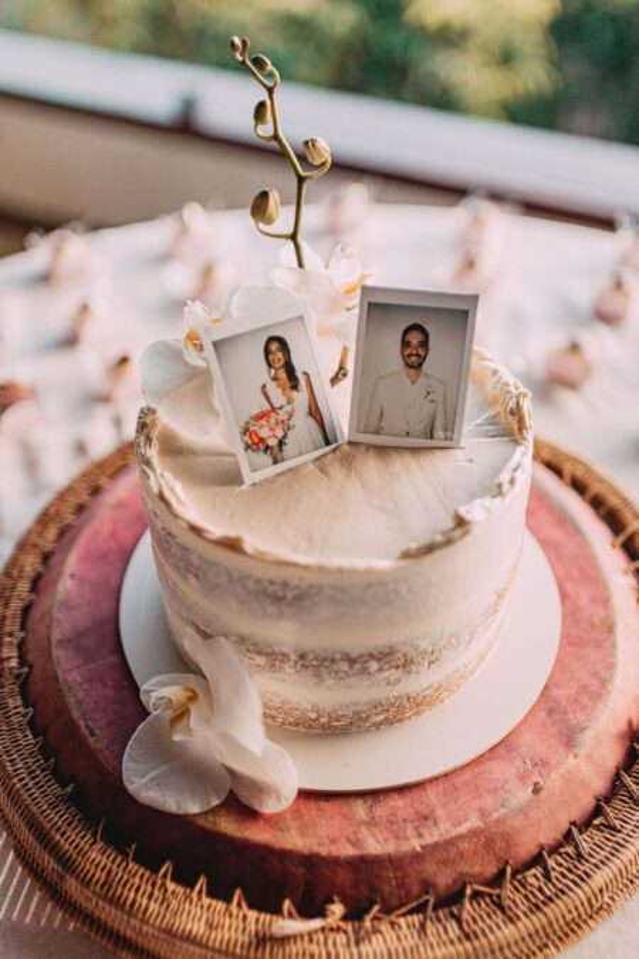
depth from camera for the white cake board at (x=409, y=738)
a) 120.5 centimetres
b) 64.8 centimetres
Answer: b
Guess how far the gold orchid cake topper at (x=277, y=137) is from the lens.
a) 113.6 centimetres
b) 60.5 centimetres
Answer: b
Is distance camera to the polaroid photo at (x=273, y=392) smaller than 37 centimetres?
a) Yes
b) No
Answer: b
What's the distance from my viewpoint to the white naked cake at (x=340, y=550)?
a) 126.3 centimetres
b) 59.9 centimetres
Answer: b
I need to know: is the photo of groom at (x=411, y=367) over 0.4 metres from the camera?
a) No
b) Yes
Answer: b
